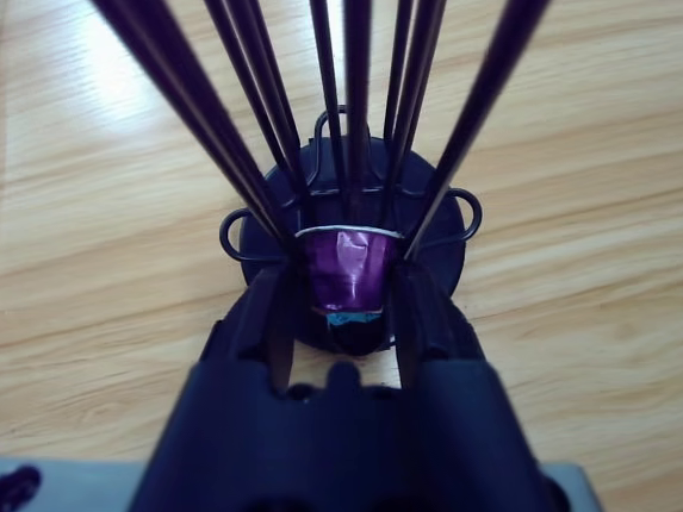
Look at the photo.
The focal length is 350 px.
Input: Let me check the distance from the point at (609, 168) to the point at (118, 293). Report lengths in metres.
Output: It's about 0.260 m.
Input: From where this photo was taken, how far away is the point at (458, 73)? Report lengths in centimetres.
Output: About 20.3 cm from the camera.
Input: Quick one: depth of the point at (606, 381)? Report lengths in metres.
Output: That's 0.157 m.
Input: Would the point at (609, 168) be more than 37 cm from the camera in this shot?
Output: No
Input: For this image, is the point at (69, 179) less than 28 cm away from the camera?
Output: Yes
